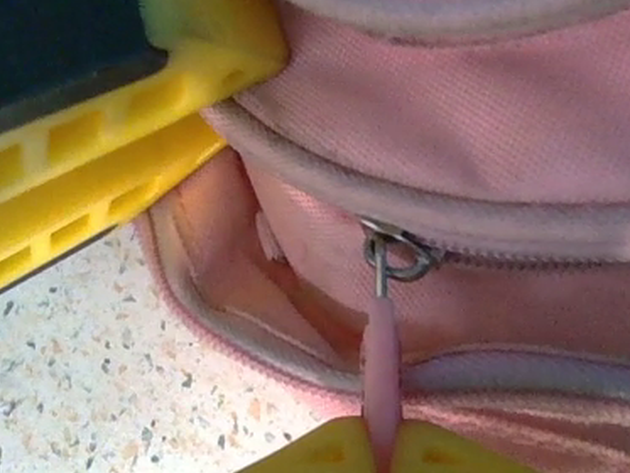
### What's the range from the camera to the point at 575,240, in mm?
Depth: 83 millimeters.

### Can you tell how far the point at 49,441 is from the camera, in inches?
Around 7 inches.

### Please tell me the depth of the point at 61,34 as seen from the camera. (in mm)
About 69 millimeters.

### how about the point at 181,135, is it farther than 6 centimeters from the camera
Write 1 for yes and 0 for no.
1

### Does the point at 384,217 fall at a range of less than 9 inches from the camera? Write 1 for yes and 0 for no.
1

